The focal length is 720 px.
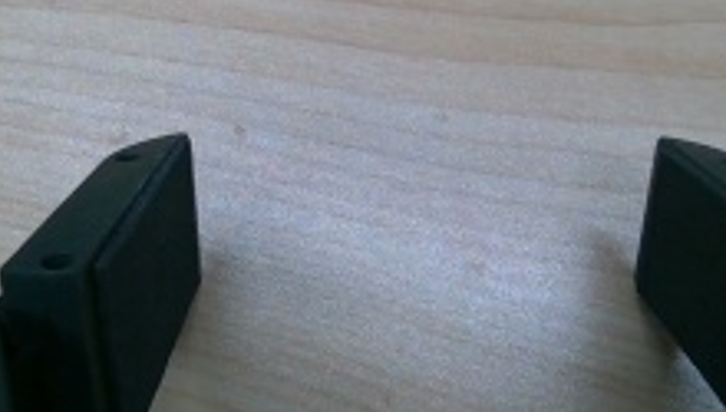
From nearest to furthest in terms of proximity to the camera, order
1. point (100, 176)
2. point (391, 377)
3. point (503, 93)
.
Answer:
point (100, 176) < point (391, 377) < point (503, 93)

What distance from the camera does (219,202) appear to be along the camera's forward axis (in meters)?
0.11

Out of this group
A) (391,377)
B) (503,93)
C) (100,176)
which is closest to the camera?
(100,176)

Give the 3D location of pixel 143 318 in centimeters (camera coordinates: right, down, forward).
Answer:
(-2.3, 1.2, 7.6)

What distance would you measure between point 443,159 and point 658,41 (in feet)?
0.15

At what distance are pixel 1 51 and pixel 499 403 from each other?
10.2cm

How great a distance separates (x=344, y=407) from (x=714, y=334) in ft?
0.16

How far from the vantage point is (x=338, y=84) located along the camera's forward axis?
12.3 cm

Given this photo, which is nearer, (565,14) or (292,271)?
(292,271)

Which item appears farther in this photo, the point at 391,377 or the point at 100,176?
the point at 391,377

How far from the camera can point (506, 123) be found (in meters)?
0.12

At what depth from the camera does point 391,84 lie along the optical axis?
0.12 meters

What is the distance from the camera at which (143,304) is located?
0.248ft

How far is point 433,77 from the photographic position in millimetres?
124

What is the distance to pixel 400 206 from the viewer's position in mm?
114

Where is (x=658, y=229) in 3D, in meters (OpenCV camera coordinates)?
(0.037, 0.003, 0.089)

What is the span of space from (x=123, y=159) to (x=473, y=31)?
6.9 centimetres

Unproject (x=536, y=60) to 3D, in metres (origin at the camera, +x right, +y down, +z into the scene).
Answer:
(0.031, -0.026, 0.125)

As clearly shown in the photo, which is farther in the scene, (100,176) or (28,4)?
(28,4)

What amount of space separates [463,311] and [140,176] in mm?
51

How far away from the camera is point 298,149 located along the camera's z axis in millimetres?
117

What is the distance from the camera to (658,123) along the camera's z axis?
0.12 meters

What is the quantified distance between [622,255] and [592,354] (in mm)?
17
